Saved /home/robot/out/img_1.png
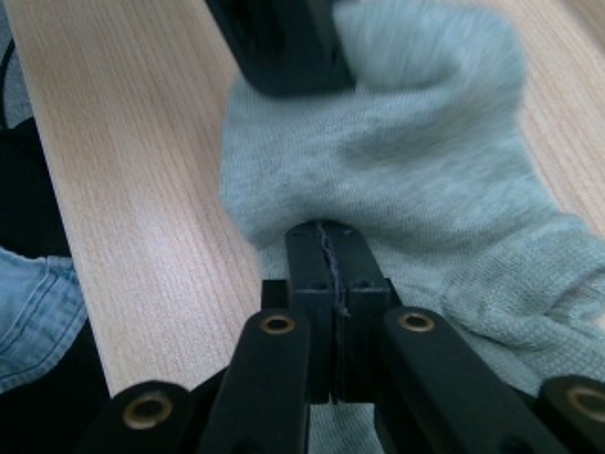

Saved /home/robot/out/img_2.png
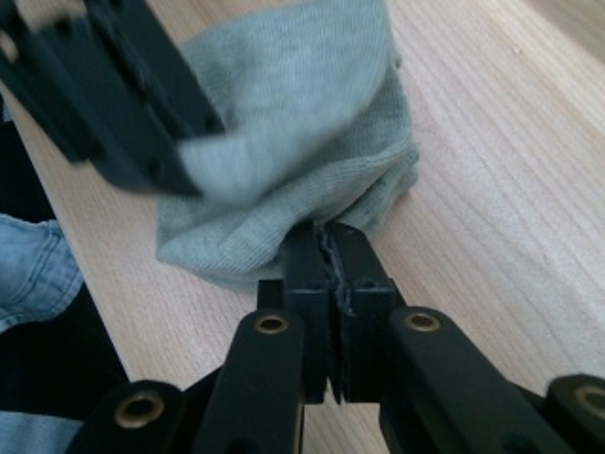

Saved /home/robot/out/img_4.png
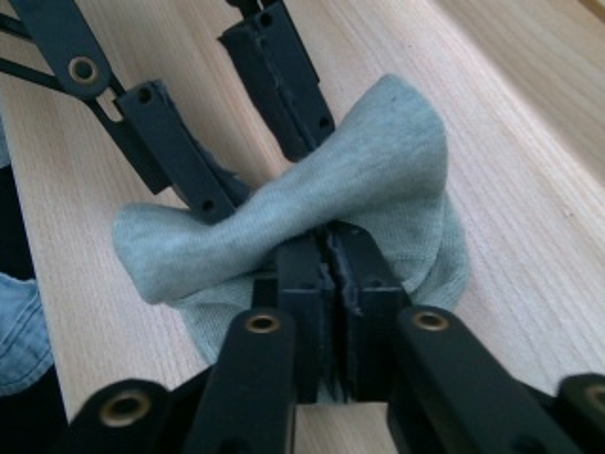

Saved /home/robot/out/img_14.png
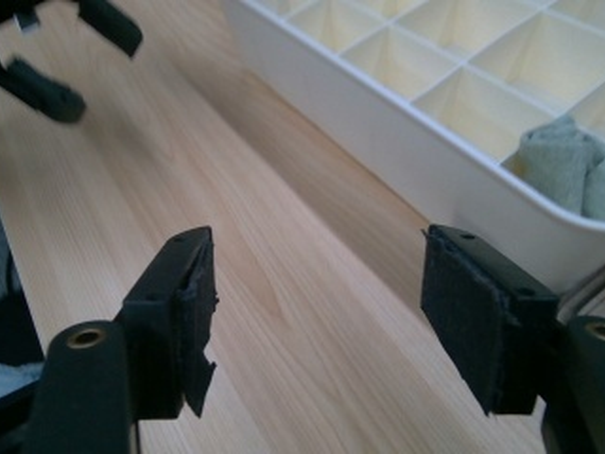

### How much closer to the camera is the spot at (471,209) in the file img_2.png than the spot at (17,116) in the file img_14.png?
22.2cm

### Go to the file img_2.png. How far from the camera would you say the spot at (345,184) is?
about 8.5cm

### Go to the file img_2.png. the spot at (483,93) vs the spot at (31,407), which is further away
the spot at (31,407)

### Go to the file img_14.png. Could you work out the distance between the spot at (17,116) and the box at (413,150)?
about 34.3cm

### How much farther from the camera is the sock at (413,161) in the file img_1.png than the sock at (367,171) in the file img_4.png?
3.0cm

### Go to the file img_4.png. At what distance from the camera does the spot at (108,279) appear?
about 13.2cm

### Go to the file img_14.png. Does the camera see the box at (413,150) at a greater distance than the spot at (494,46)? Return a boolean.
false

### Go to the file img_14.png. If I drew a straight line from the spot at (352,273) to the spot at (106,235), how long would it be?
about 16.2cm

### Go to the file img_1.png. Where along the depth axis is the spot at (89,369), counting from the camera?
about 21.1cm

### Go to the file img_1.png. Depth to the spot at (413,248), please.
about 9.8cm

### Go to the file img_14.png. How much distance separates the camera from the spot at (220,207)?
about 26.2cm

